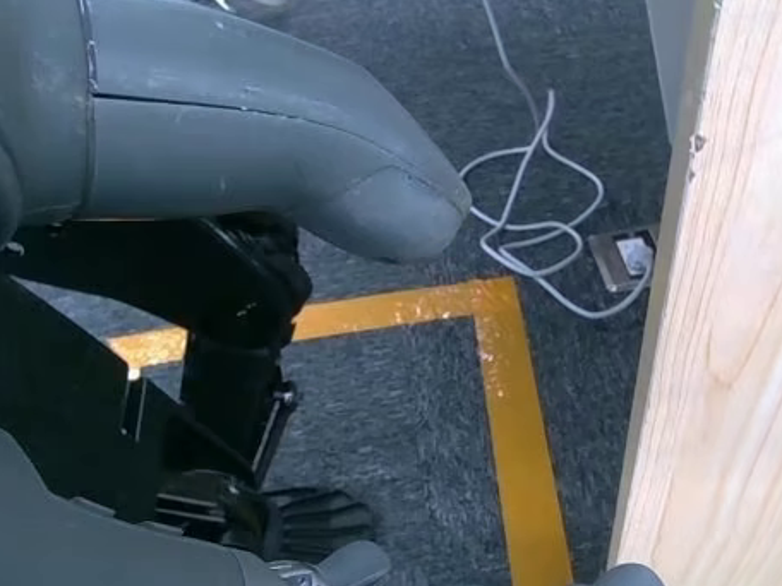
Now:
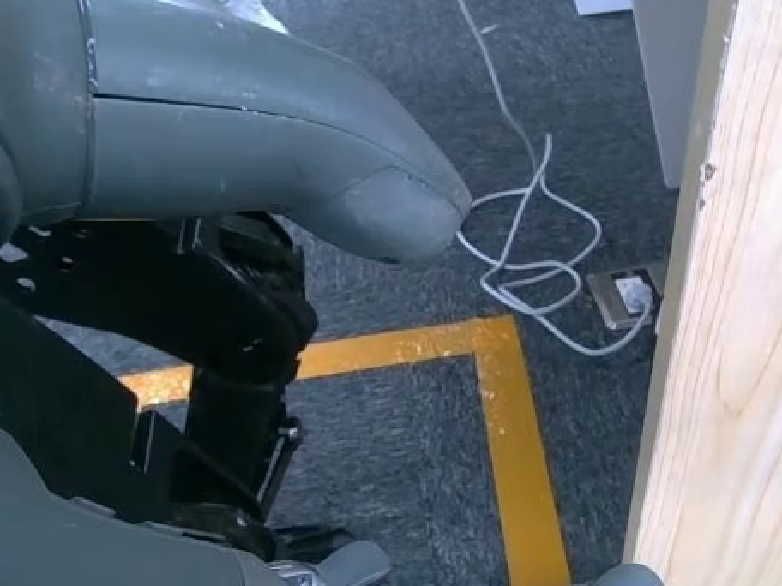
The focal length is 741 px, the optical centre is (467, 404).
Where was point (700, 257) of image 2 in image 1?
[690, 230]
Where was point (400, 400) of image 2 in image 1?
[399, 362]
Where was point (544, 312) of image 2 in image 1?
[544, 274]
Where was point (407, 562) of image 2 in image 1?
[404, 524]
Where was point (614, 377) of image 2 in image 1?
[614, 340]
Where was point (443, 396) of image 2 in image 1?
[441, 358]
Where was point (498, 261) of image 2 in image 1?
[498, 221]
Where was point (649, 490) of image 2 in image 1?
[639, 461]
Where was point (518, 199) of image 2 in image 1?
[520, 158]
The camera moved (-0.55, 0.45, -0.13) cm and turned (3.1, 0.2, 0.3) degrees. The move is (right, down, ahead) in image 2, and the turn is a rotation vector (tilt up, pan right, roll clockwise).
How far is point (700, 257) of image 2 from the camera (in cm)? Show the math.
Same point in image 1: (690, 230)
Lens distortion: small
Corrected for the turn = (690, 230) rotated by (-3.1, -0.2, -0.3) degrees = (684, 271)
Parallax in x = 684 - 700 = -16 px
Pixels from centre = 684 - 467 = 217 px
Depth = (focal length * move right - pixels from centre * move ahead) / parallax = (741 * (-0.55) - 217 * (-0.13)) / (-16) = (-407.55 - (-28.21)) / (-16) = -379.34 / (-16) = 23.7 cm
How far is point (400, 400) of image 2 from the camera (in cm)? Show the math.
Same point in image 1: (399, 362)
Lens distortion: small
Corrected for the turn = (399, 362) rotated by (-3.1, -0.2, -0.3) degrees = (396, 402)
Parallax in x = 396 - 400 = -4 px, too small to triangulate
Depth by eye ≈ 111.3 cm
